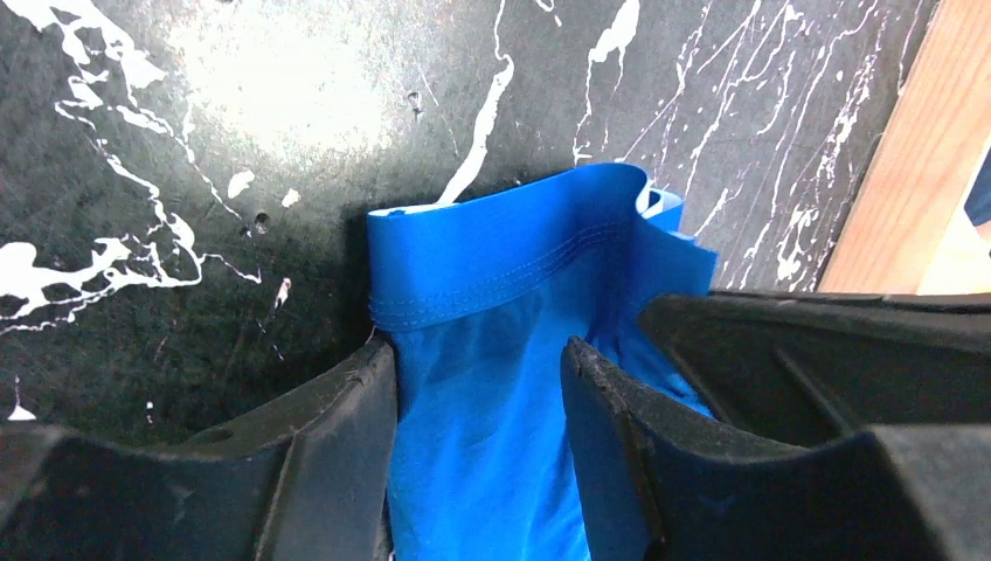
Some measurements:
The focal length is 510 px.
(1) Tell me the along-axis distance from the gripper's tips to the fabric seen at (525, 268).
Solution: 2.0 centimeters.
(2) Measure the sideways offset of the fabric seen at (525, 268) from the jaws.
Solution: Right by 1.4 centimeters.
